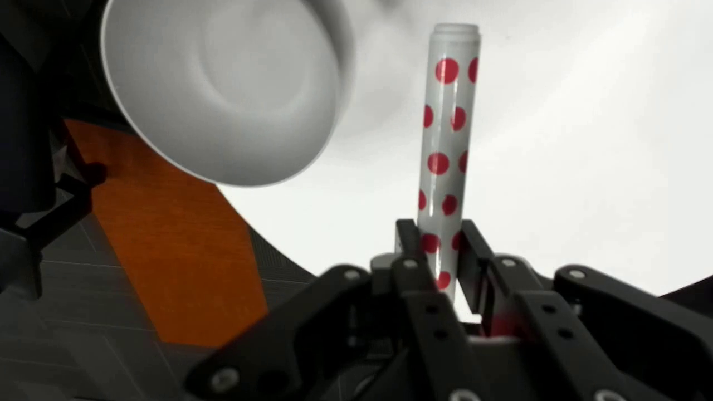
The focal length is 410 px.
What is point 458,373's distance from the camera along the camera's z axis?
0.075 m

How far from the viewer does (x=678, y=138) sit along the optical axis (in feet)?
1.097

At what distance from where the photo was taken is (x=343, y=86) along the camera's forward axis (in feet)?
1.141

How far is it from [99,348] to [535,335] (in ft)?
8.140

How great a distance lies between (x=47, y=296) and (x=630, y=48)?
2.275 m

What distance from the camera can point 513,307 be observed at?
102mm

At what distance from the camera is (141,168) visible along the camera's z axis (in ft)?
4.301

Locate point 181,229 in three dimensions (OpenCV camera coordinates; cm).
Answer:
(-63.7, 9.8, 145.8)

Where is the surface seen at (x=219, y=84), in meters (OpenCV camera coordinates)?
(-0.122, -0.103, 0.356)

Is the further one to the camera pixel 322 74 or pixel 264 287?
pixel 264 287

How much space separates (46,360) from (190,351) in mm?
932

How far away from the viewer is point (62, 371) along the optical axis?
226.4cm

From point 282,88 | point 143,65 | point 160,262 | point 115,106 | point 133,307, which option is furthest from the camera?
point 133,307

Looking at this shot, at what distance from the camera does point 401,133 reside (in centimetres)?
36.8

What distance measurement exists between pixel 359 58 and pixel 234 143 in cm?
13.1

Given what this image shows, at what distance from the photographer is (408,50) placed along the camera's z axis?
0.324 m

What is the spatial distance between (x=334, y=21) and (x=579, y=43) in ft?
0.606

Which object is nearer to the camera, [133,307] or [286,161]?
[286,161]

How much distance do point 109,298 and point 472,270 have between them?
2.023 meters

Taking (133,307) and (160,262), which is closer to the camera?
(160,262)

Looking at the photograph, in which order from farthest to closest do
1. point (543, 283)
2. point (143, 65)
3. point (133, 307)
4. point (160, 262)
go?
point (133, 307) → point (160, 262) → point (143, 65) → point (543, 283)

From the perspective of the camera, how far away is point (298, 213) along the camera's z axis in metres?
0.441

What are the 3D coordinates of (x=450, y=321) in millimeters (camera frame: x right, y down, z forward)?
(21, 27, 93)
